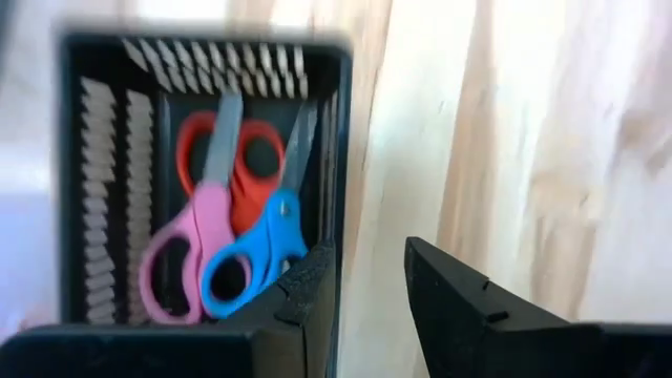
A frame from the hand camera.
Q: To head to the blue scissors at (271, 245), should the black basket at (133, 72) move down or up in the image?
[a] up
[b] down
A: [b] down
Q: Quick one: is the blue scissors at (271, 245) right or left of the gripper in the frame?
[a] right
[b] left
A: [b] left
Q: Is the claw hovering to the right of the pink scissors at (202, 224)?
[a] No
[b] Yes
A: [b] Yes
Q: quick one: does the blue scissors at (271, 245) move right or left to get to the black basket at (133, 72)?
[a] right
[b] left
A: [b] left
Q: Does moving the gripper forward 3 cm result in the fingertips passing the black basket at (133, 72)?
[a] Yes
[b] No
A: [b] No
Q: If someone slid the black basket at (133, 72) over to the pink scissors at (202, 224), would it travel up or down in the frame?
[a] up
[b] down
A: [b] down
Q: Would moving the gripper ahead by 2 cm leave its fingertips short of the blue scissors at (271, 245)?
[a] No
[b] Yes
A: [b] Yes
